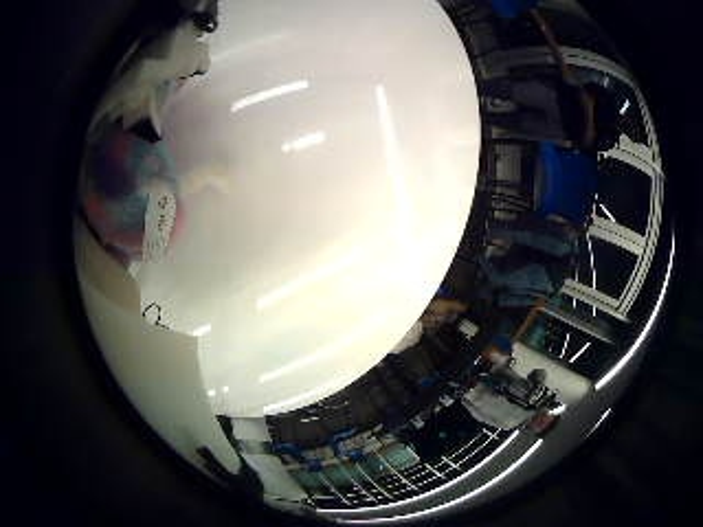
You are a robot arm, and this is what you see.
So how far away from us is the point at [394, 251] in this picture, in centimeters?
20.1 centimeters
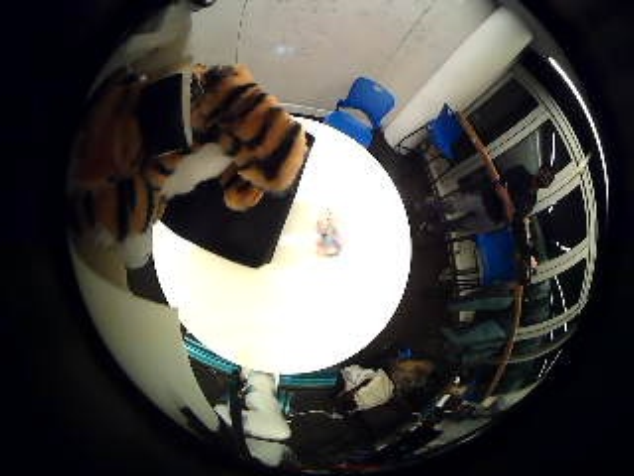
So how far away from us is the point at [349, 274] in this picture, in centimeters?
50.5 centimeters
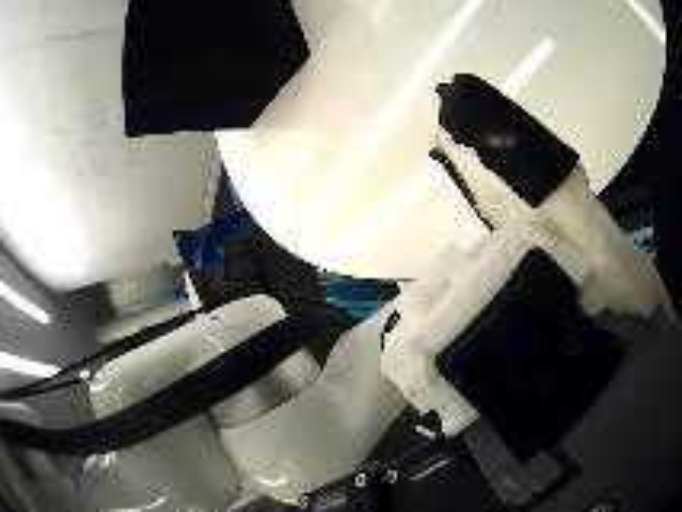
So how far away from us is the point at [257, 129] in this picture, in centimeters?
49.3 centimeters
